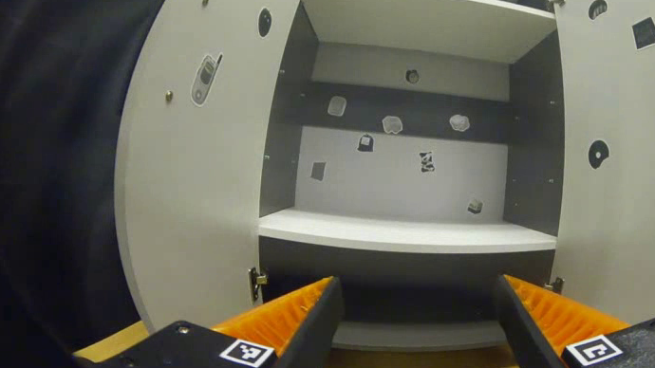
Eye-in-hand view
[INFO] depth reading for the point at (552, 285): 0.38 m.
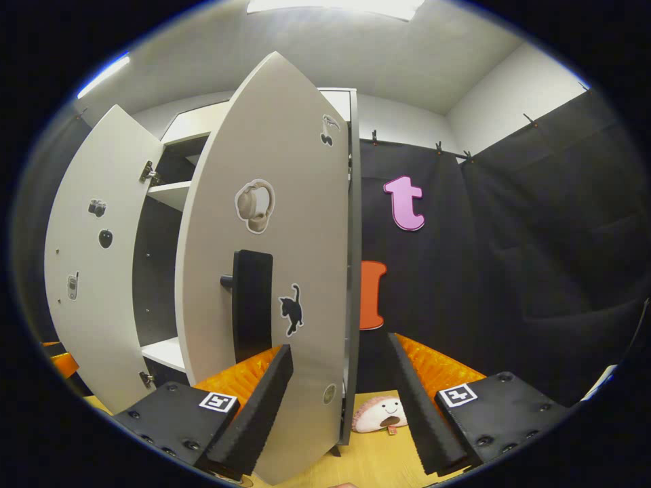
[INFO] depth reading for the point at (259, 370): 0.10 m.
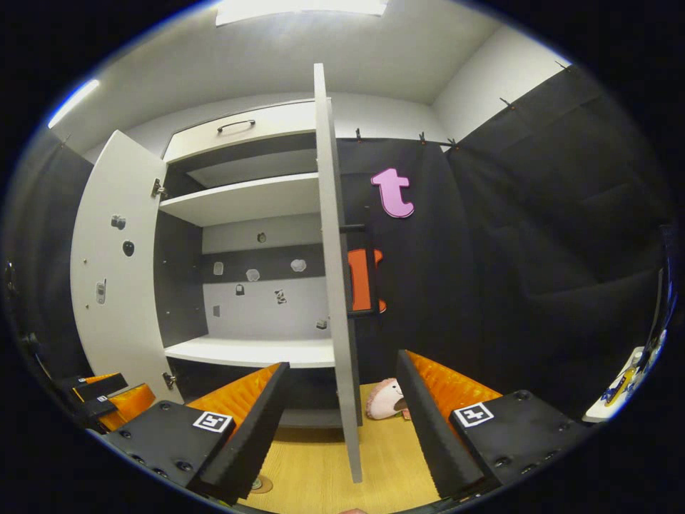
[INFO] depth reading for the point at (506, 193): 0.77 m.
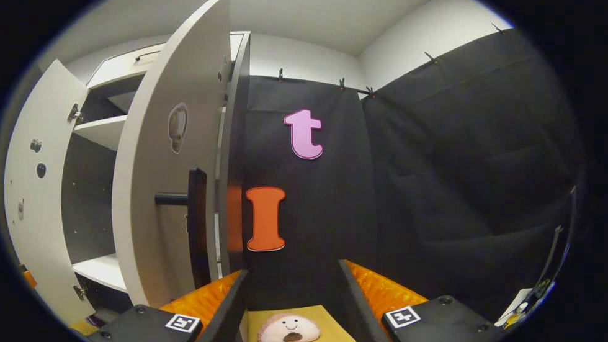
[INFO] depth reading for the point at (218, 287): 0.10 m.
